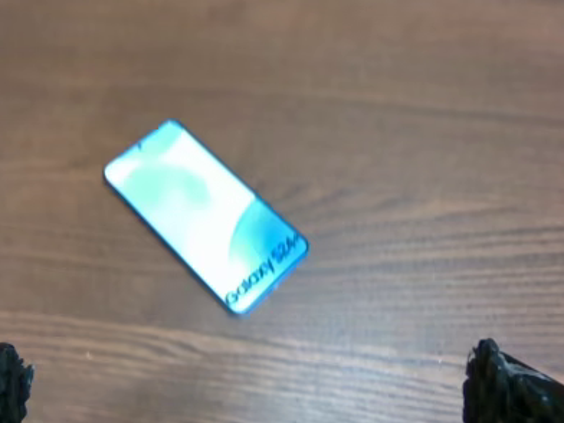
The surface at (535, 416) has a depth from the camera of 8 centimetres.
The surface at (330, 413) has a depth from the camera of 30 centimetres.
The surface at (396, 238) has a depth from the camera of 36 centimetres.
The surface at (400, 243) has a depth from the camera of 35 centimetres.
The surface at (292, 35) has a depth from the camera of 44 centimetres.
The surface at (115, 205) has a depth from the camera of 35 centimetres.
